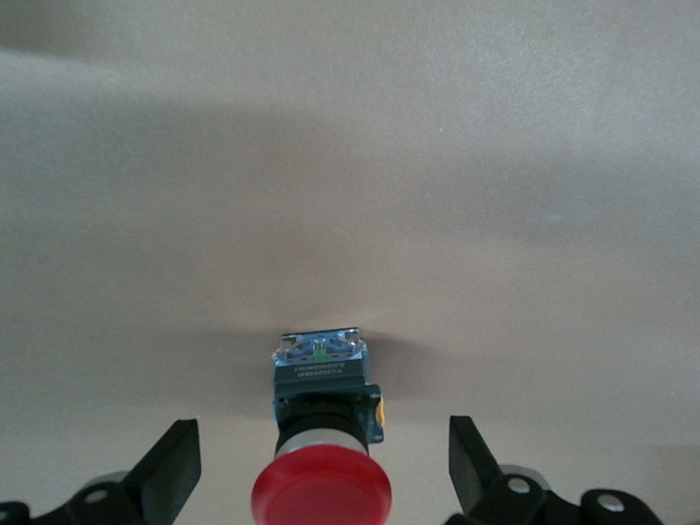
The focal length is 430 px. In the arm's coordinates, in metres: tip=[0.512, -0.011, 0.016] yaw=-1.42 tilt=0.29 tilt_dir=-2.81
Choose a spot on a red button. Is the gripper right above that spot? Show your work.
Red button: pixel (322, 499)
Going straight down, the gripper lands at: (326, 386)
Offset right in the picture ≈ 0.000 m
Offset up in the picture ≈ 0.022 m (measured in the arm's xy plane; from this camera angle, the point appears below the landing spot)
Picture right, in the arm's axes = (cos(yaw), sin(yaw)) = (cos(-1.42), sin(-1.42)) = (0.150, -0.989)
Picture up, in the arm's axes = (-sin(yaw), cos(yaw)) = (0.989, 0.150)
Move = offset right · picture right + offset up · picture up = 0.000 · (0.150, -0.989) + 0.022 · (0.989, 0.150) = (0.022, 0.003) m
New position = tip + move = (0.512, -0.011) + (0.022, 0.003) = (0.534, -0.008) m
Distance to move = √(0.022² + 0.003²) = 0.022 m
Lined up (within 0.02 m)? 0.022 ≥ 0.02, so no
